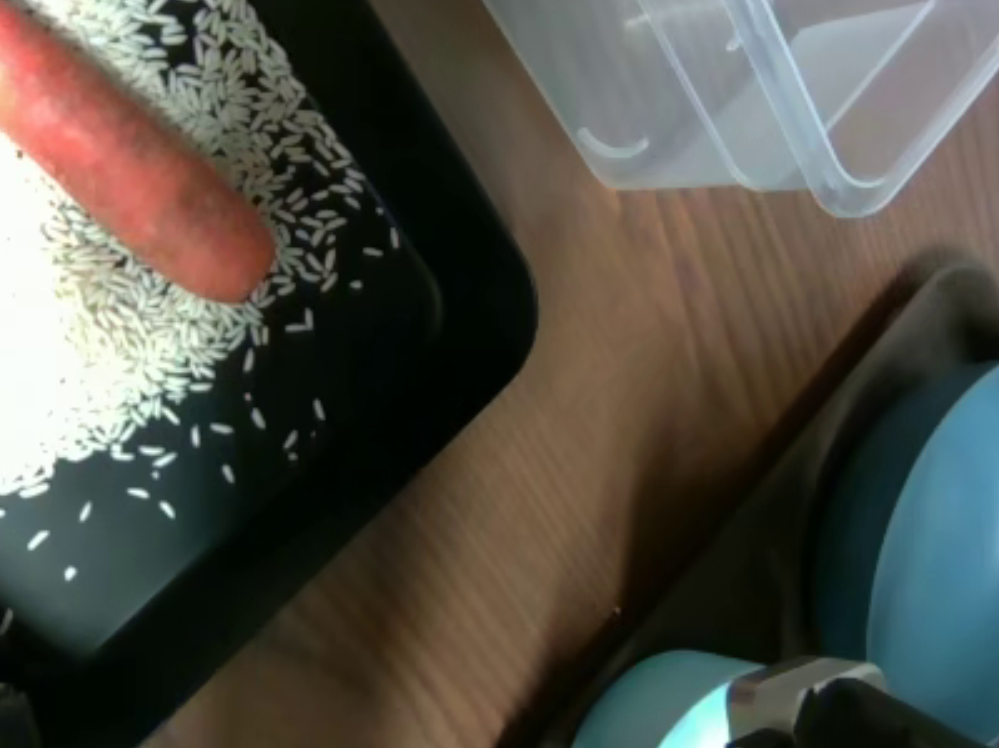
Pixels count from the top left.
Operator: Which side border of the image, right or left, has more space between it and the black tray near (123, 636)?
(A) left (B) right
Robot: B
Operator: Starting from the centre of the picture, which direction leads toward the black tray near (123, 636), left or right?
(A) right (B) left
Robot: B
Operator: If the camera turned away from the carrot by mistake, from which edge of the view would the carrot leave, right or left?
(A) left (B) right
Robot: A
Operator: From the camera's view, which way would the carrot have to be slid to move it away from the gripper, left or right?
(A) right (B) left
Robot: B
